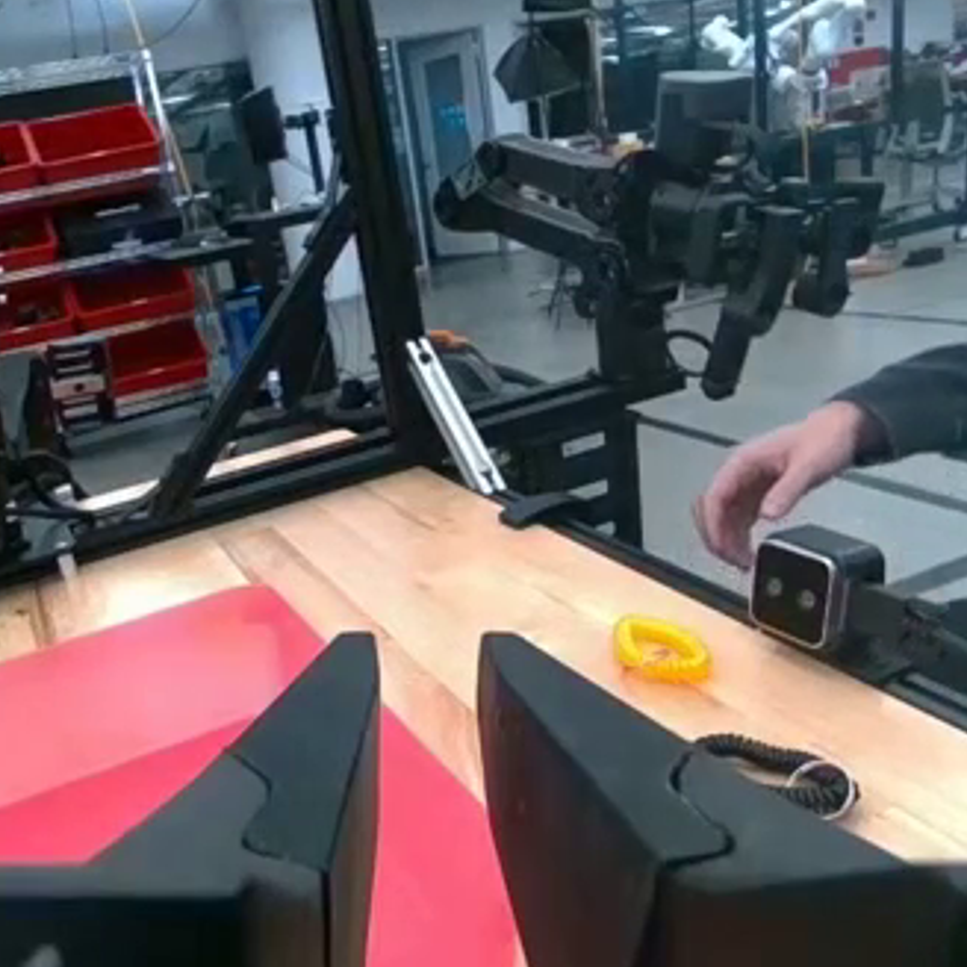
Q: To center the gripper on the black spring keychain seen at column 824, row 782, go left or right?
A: right
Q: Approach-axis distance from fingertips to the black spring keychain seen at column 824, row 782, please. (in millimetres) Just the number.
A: 202
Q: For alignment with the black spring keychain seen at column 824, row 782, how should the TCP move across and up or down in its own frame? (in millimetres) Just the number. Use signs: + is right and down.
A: [167, 158]
